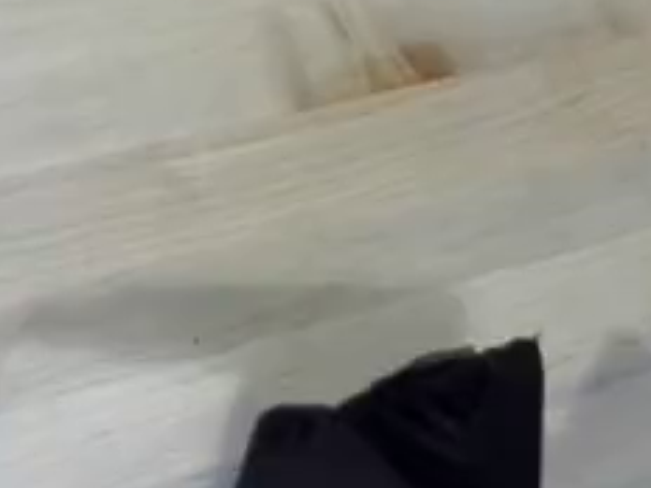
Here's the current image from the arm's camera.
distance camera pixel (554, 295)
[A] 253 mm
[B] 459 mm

B

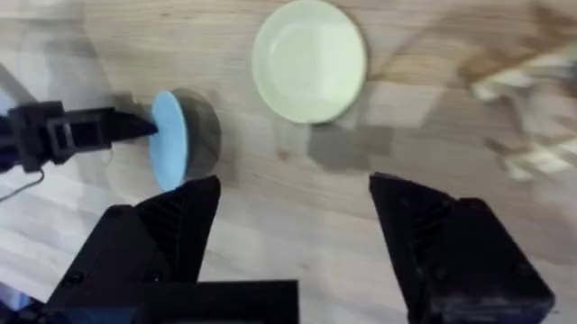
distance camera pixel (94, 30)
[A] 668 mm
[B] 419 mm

B

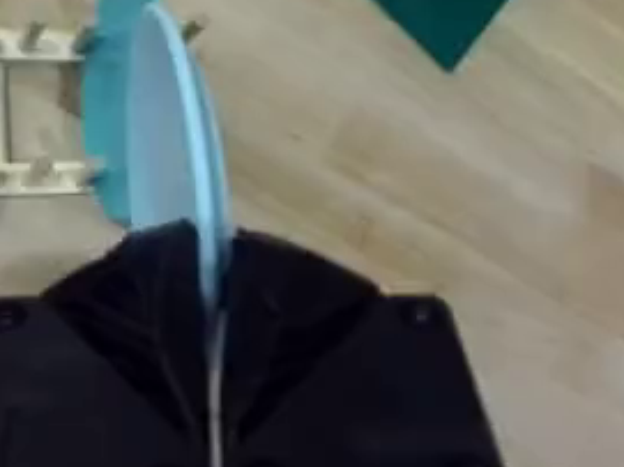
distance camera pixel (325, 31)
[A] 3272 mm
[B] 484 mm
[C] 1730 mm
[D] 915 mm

B

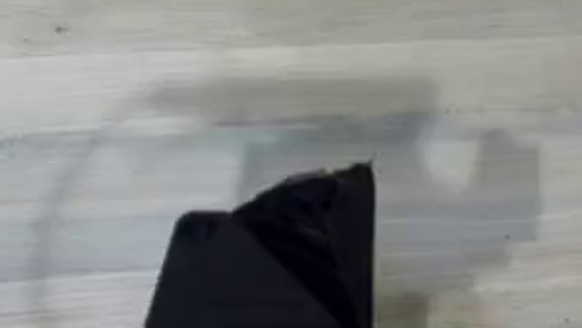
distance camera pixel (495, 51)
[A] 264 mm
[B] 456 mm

B

